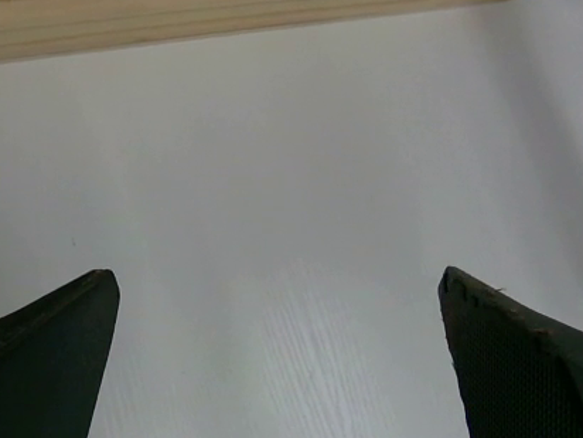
Give me the range from the camera to the spot at pixel <225, 216>. In mm, please. Roughly is fine.

417 mm

Give me the range from the camera to the spot at pixel <512, 233>. In mm, please. Roughly is fine.

503 mm

Give me the range from the camera to the spot at pixel <576, 119>. In mm, please. Roughly is fine.

565 mm

Give me the range from the camera to the spot at pixel <518, 236>. In mm, please. Roughly is fine.

504 mm

Give me the range from the camera to the spot at pixel <582, 163>. In mm, please. Roughly is fine.

553 mm

Give me the range from the camera to the spot at pixel <70, 274>. In mm, please. Roughly is fine.

370 mm

